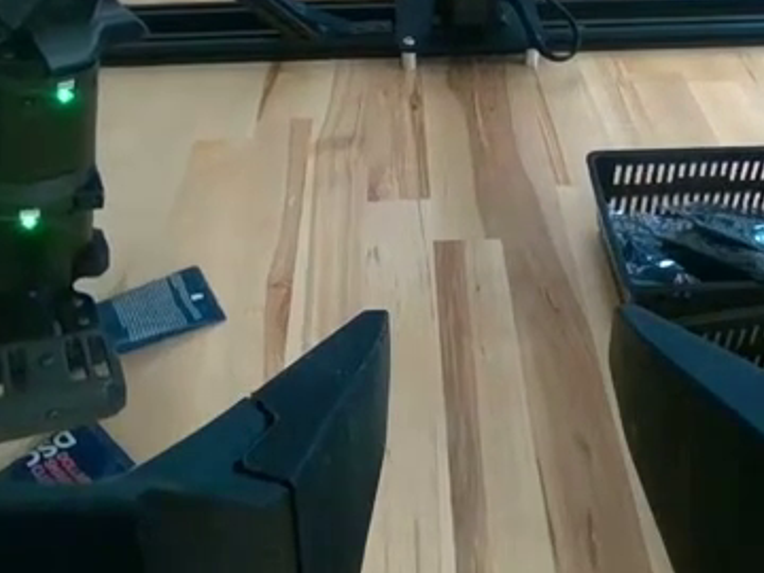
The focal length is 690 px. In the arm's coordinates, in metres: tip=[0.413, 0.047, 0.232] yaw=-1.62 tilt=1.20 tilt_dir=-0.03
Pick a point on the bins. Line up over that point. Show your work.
Bins: pixel (720, 170)
Going straight down, the gripper lands: below the picture
Offset right in the picture ≈ 0.155 m
Offset up in the picture ≈ 0.280 m
Picture right, in the arm's axes = (cos(yaw), sin(yaw)) = (cos(-1.62), sin(-1.62)) = (-0.049, -0.999)
Picture up, in the arm's axes = (-sin(yaw), cos(yaw)) = (0.999, -0.049)
Move = offset right × picture right + offset up × picture up = 0.155 × (-0.049, -0.999) + 0.280 × (0.999, -0.049) = (0.272, -0.169) m
Goal = tip + move = (0.413, 0.047) + (0.272, -0.169) = (0.685, -0.122) m
Distance to move = √(0.272² + (-0.169)²) = 0.320 m
Lined up already (within 0.02 m)? 0.320 ≥ 0.02, so no
